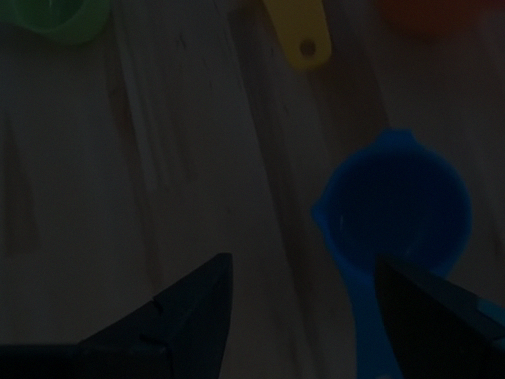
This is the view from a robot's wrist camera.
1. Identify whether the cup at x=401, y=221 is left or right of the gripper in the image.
Right
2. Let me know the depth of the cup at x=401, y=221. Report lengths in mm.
Approx. 231 mm
